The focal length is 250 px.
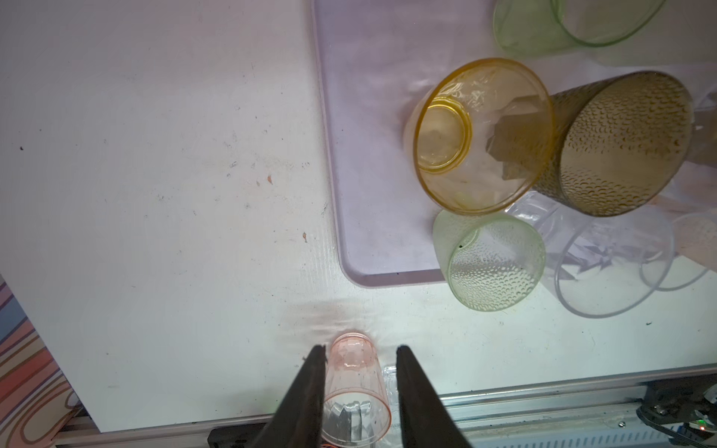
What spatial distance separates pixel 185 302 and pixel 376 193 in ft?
0.79

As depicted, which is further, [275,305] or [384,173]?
[275,305]

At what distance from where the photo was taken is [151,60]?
0.21 m

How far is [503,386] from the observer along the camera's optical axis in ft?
1.09

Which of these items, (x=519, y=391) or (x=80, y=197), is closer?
(x=80, y=197)

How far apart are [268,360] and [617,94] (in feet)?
1.26

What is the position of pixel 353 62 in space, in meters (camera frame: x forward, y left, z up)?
(0.211, 0.005, 0.125)

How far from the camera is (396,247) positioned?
26.4 cm

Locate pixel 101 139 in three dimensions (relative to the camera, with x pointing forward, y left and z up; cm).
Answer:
(22.6, 23.3, 6.9)

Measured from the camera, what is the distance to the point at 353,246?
263 millimetres

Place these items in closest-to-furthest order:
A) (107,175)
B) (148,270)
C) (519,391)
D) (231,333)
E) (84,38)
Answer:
(84,38) → (107,175) → (148,270) → (231,333) → (519,391)

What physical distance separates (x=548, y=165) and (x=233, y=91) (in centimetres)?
24.6

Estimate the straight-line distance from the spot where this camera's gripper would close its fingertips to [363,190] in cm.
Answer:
16.8

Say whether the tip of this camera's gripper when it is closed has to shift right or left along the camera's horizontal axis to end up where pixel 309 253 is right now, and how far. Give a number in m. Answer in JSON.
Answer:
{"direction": "left", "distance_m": 0.053}

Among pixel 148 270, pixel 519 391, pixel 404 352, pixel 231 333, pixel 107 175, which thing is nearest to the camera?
pixel 404 352

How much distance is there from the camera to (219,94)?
217mm

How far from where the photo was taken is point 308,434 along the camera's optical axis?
0.218ft

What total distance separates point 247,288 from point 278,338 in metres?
0.07

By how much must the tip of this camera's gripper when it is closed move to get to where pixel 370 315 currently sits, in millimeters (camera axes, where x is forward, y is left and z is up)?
(198, -13, -53)

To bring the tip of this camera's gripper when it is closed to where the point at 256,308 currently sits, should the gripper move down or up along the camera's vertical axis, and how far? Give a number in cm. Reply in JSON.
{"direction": "down", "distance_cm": 4.3}

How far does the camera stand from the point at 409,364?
0.270 ft

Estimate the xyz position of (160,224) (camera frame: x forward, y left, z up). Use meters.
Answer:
(0.252, 0.200, -0.004)

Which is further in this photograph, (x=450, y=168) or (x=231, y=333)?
(x=231, y=333)

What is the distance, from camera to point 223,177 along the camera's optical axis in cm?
23.9

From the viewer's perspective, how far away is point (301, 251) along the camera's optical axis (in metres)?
0.27

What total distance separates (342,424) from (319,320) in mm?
96

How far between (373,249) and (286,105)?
15.3 cm
